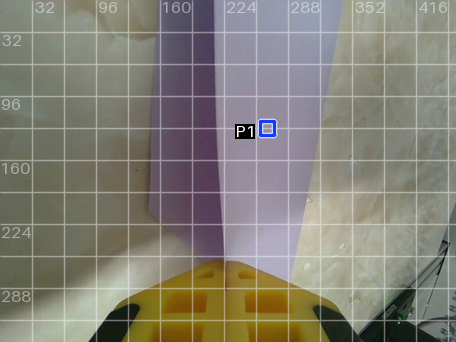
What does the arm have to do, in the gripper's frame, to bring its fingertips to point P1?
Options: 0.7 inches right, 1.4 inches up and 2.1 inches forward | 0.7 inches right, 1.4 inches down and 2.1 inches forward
0.7 inches right, 1.4 inches up and 2.1 inches forward
